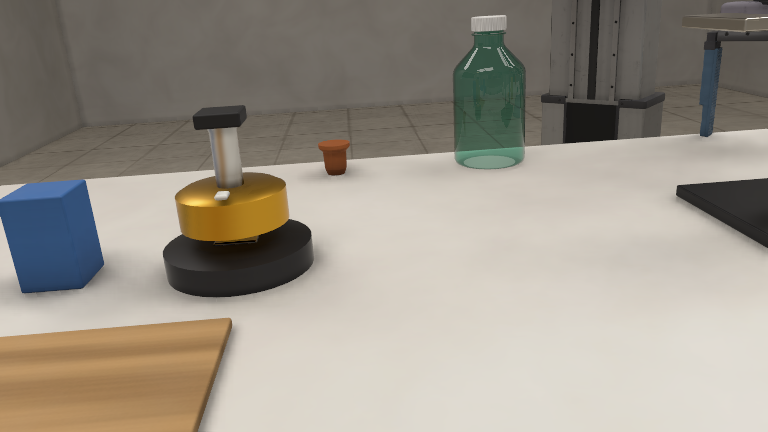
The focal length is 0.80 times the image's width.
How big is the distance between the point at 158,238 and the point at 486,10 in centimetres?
561.2

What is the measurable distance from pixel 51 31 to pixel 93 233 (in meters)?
5.733

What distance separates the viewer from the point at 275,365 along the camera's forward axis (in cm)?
38.3

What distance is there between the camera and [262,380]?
0.368m

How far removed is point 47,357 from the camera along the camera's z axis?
1.289ft

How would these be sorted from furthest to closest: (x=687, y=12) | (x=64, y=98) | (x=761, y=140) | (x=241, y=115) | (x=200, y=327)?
(x=687, y=12)
(x=64, y=98)
(x=761, y=140)
(x=241, y=115)
(x=200, y=327)

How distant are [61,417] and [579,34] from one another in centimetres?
114.3

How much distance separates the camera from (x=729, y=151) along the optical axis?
0.791 m

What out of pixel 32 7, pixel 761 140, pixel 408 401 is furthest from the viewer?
pixel 32 7

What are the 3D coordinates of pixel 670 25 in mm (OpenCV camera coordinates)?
(2725, -1812, 5910)

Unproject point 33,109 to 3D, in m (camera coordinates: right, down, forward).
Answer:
(-2.797, -0.850, 4.959)

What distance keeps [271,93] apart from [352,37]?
92.3cm

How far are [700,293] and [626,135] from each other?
2.746 feet

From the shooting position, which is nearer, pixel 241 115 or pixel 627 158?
pixel 241 115

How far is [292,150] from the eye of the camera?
172.63 inches

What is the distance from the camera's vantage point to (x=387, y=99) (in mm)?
5958

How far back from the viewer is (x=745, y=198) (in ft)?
1.917

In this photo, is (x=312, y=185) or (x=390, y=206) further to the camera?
(x=312, y=185)

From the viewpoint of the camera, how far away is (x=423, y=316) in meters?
0.431

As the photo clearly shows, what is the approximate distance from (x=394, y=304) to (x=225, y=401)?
0.474ft

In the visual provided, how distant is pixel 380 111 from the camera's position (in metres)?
5.692

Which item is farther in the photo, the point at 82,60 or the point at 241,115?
the point at 82,60

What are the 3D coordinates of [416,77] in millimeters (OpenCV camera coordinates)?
(309, -1317, 5908)
